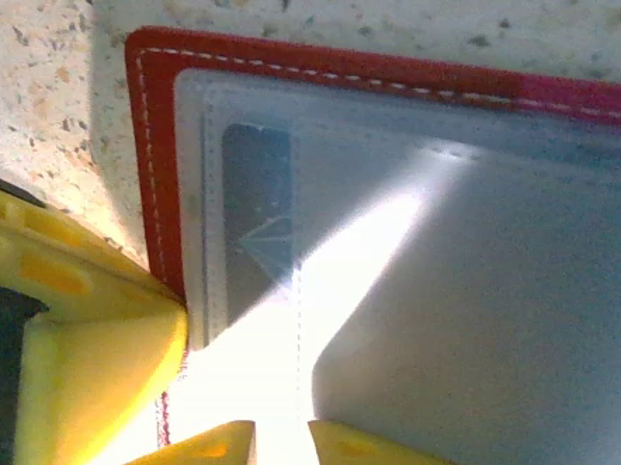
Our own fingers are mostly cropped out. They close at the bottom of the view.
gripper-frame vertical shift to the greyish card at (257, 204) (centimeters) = up: 4
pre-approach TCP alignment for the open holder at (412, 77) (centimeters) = right: 2, then up: 6
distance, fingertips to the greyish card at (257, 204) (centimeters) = 4
